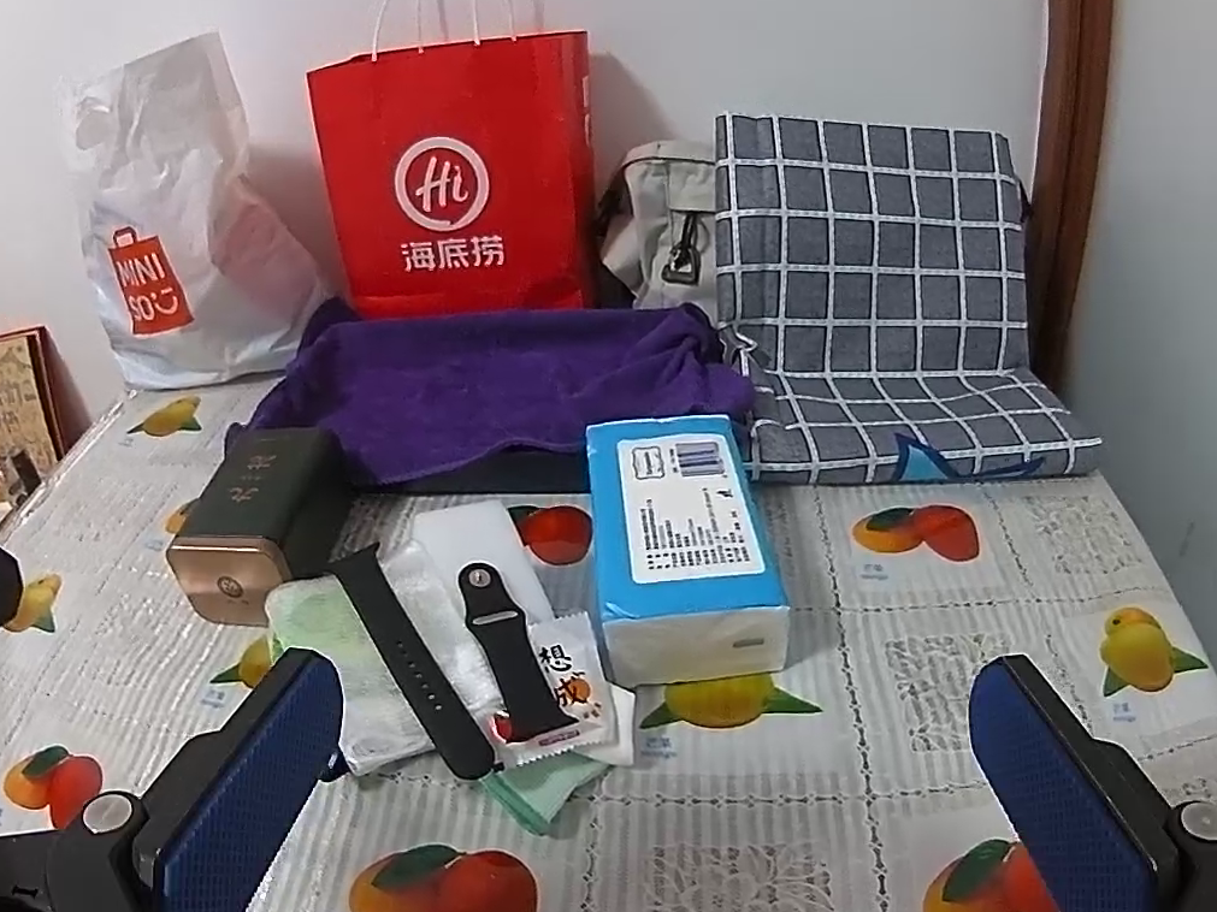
**If you ran np.fliplr on the photo, which side would the grey checked cushion at column 884, row 300 appear on, right or left?**
left

**If a pan meant to centre the grey checked cushion at column 884, row 300 went the right way but far too far, which edge of the view would the grey checked cushion at column 884, row 300 drift toward, right or left?**
left

